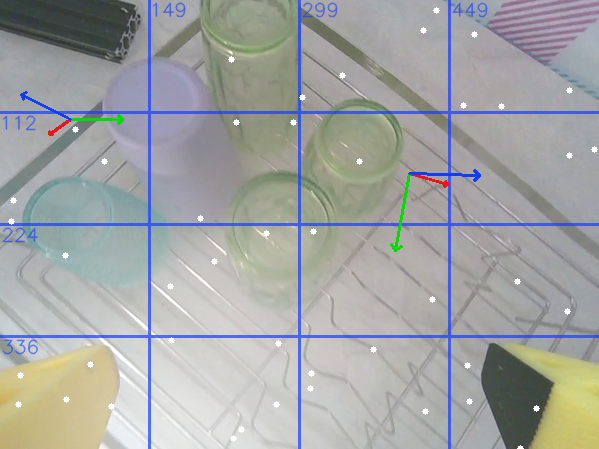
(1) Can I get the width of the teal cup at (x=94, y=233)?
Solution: Close to 6.3 cm.
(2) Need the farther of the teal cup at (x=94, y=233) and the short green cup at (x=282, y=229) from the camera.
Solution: The teal cup sits farther back.
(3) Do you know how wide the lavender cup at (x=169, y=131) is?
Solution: About 6.2 cm, judging by the image.
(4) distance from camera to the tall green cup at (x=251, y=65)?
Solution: Roughly 22.2 cm.
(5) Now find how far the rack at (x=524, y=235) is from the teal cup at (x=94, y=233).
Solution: Close to 39.6 cm.
